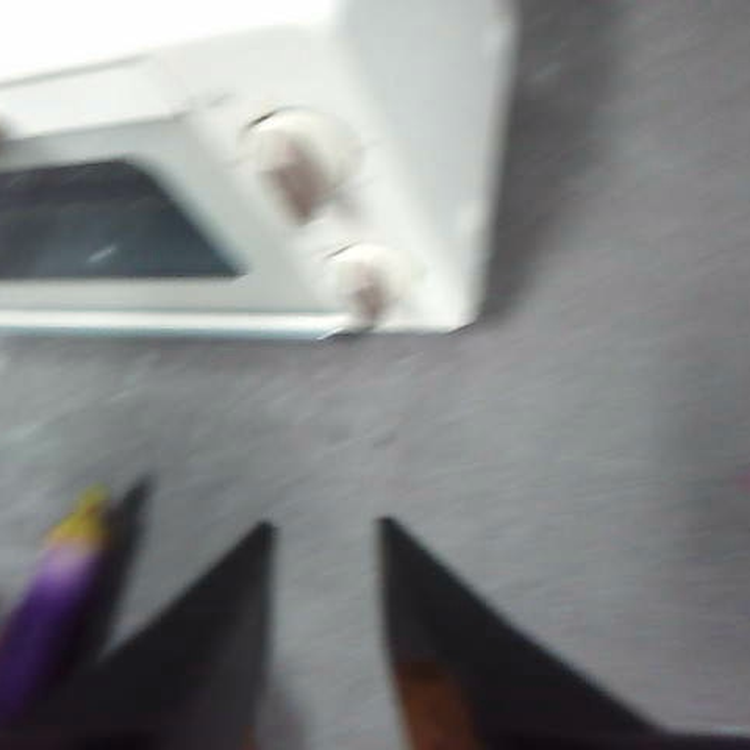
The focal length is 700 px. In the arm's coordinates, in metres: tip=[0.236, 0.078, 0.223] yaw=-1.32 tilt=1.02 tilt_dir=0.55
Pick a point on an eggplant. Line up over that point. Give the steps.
Eggplant: pixel (50, 611)
Where the gripper would land: (542, 706)
Gap right in the picture ≈ -0.214 m
Gap up in the picture ≈ 0.046 m
Picture right, in the arm's axes = (cos(yaw), sin(yaw)) = (cos(-1.32), sin(-1.32)) = (0.248, -0.969)
Picture up, in the arm's axes = (-sin(yaw), cos(yaw)) = (0.969, 0.248)
Move = gap right × picture right + gap up × picture up = -0.214 × (0.248, -0.969) + 0.046 × (0.969, 0.248) = (-0.008, 0.219) m
New position = tip + move = (0.236, 0.078) + (-0.008, 0.219) = (0.228, 0.297) m
Length of the move = √((-0.008)² + 0.219²) = 0.219 m
Already lined up (within 0.02 m)? 0.219 ≥ 0.02, so no
